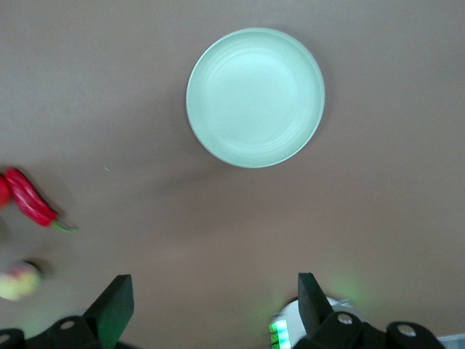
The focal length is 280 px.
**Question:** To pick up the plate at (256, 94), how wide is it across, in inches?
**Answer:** I'd put it at 9.0 inches.

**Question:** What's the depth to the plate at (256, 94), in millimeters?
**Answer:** Depth: 470 millimeters.

